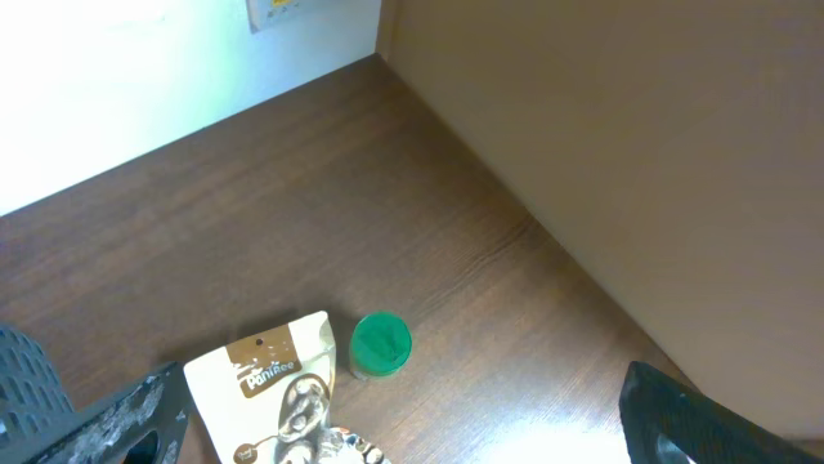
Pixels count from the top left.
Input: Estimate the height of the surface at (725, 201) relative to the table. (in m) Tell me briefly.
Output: Its height is 0.231m.
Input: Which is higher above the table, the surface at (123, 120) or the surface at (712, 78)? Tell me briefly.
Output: It's the surface at (712, 78).
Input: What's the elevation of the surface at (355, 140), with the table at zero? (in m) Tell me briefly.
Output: Its height is 0.000m.
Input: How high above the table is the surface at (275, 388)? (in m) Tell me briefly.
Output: Its height is 0.029m.
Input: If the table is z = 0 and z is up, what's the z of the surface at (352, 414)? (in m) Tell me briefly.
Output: It's 0.000m up.
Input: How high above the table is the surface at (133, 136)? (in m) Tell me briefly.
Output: Its height is 0.039m.
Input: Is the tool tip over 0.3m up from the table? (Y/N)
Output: Y
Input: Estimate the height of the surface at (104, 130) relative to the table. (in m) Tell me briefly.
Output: Its height is 0.068m.
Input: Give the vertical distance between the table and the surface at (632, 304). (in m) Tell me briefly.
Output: It's 0.022m up.
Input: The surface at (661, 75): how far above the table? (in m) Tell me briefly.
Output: Its height is 0.283m.
